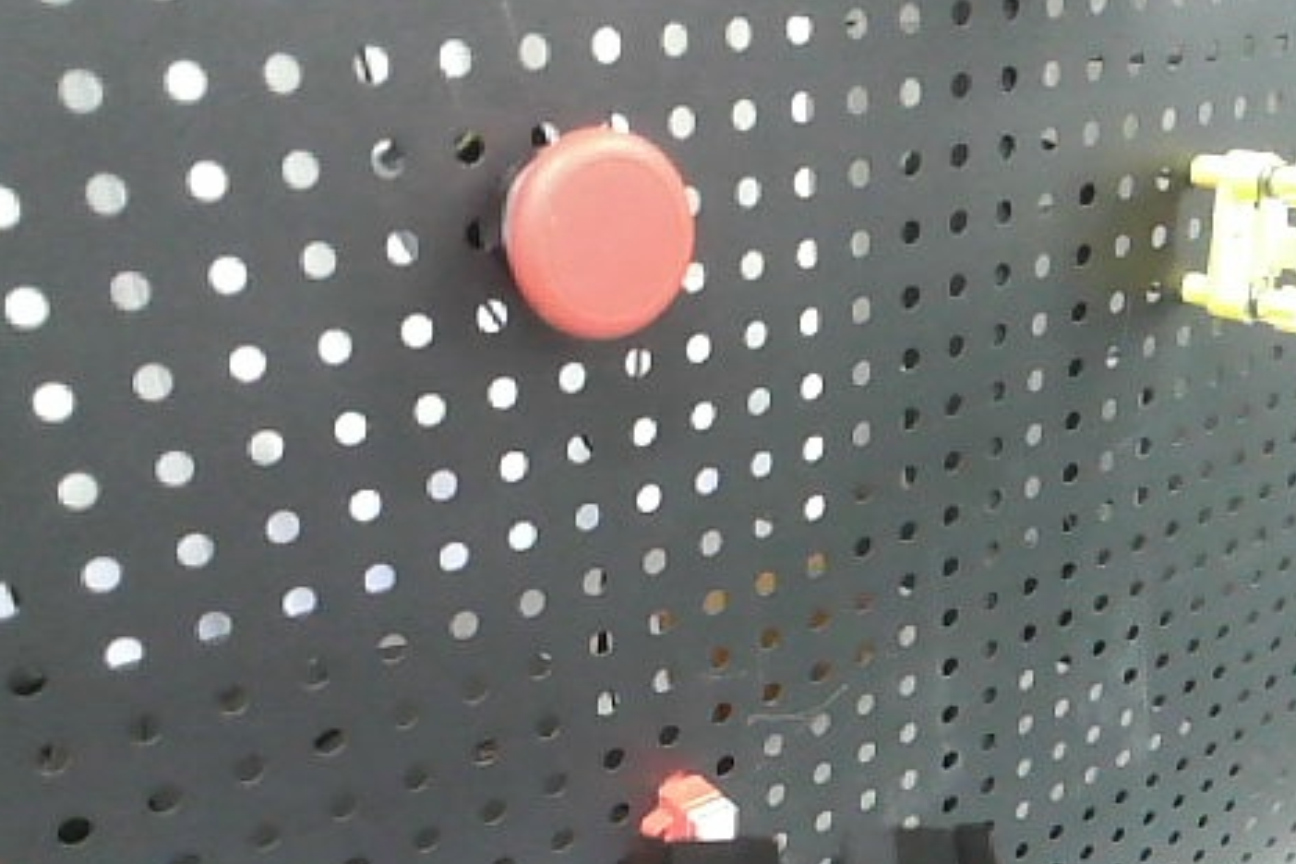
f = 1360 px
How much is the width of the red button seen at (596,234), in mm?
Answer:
37 millimetres
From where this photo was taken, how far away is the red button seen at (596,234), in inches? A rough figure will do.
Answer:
10 inches
